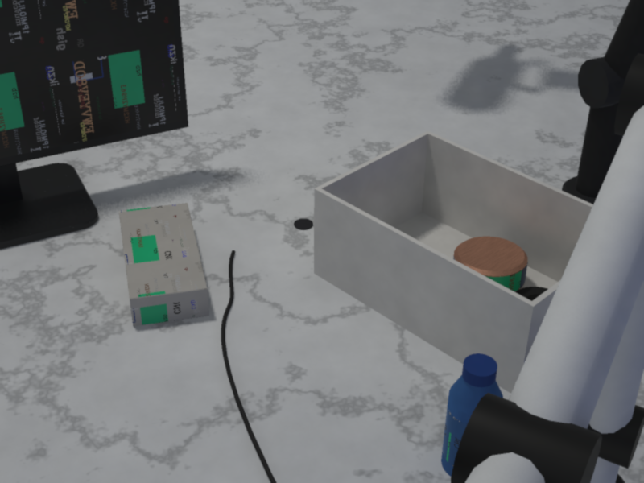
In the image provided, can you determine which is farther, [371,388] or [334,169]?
[334,169]

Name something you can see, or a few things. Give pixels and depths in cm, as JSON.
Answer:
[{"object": "can", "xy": [494, 260], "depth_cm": 111.3}, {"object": "coin", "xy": [303, 224], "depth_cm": 125.9}]

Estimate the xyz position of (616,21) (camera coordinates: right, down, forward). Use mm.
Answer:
(557, -417, 1841)

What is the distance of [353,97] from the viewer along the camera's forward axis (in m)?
1.568

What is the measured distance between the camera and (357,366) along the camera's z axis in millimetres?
1039

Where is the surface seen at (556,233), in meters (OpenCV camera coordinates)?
(0.273, -0.010, 1.132)

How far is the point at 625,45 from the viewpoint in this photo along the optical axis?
1.123 m

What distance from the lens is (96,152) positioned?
141.2cm

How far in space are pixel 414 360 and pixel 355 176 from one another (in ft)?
0.767

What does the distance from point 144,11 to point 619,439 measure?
772 mm

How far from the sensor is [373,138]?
145.6 cm

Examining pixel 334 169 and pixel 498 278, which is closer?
pixel 498 278

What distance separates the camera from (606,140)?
1.208 meters

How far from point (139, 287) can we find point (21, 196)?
11.80 inches

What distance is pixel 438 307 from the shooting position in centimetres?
103.5

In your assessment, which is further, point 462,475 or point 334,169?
point 334,169

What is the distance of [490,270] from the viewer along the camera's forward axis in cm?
109.4

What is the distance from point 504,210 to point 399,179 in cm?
13.5
